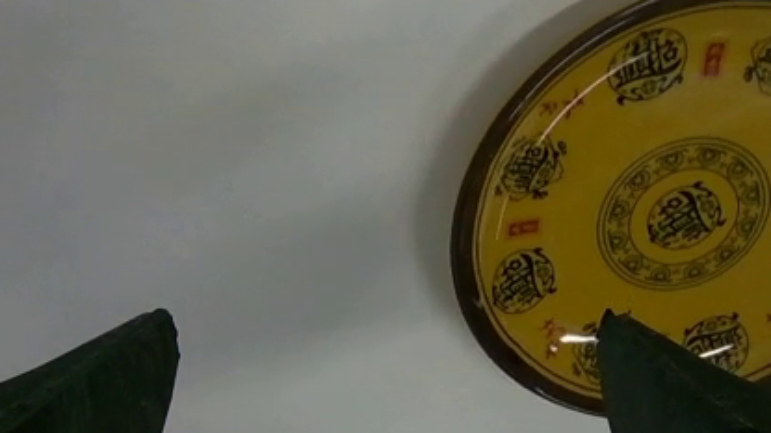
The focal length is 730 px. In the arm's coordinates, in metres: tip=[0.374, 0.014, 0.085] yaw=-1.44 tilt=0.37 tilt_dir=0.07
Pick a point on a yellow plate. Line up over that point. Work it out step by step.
Yellow plate: pixel (731, 166)
Going straight down, the gripper lands at: (387, 177)
Gap right in the picture ≈ 0.104 m
Gap up in the picture ≈ 0.002 m
Picture right, in the arm's axes = (cos(yaw), sin(yaw)) = (cos(-1.44), sin(-1.44)) = (0.130, -0.991)
Picture up, in the arm's axes = (-sin(yaw), cos(yaw)) = (0.991, 0.130)
Move = gap right × picture right + gap up × picture up = 0.104 × (0.130, -0.991) + 0.002 × (0.991, 0.130) = (0.016, -0.103) m
Goal = tip + move = (0.374, 0.014) + (0.016, -0.103) = (0.390, -0.089) m
Length of the move = √(0.016² + (-0.103)²) = 0.104 m
Lined up before moving (within 0.02 m)? 0.104 ≥ 0.02, so no
